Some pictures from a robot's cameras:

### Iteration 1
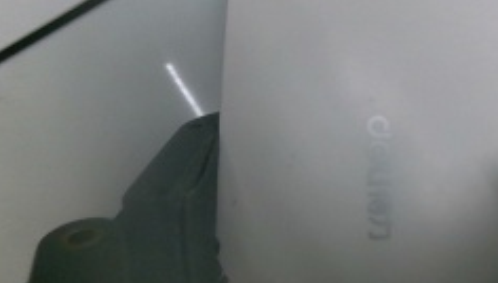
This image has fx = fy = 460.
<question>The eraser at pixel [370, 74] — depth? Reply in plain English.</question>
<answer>Roughly 8 cm.</answer>
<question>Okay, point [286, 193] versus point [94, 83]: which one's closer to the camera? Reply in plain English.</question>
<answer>Looks like point [286, 193].</answer>
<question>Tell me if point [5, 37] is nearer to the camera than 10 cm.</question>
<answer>No</answer>
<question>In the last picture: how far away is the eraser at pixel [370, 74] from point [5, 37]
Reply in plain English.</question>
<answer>Approximately 18 cm.</answer>

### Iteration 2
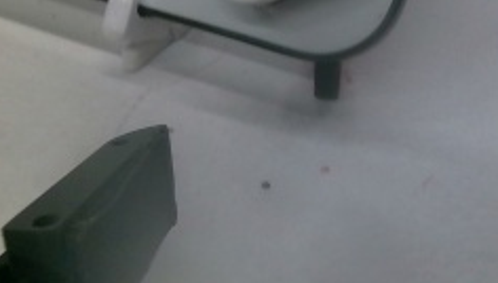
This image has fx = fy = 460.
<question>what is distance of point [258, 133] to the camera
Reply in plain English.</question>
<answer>Roughly 18 cm from the viewpoint.</answer>
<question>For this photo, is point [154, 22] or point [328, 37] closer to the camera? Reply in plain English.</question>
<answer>Going with point [328, 37].</answer>
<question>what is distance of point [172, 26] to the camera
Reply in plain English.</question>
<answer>Estimated at 22 cm.</answer>
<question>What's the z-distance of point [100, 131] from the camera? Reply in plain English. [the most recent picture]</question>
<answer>19 cm from the camera.</answer>
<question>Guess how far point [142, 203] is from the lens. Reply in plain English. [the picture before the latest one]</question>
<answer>Close to 7 cm.</answer>
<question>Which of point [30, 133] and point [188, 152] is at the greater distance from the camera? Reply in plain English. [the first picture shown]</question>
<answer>That would be point [30, 133].</answer>
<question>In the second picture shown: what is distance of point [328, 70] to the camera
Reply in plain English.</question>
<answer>I'd estimate 18 cm.</answer>
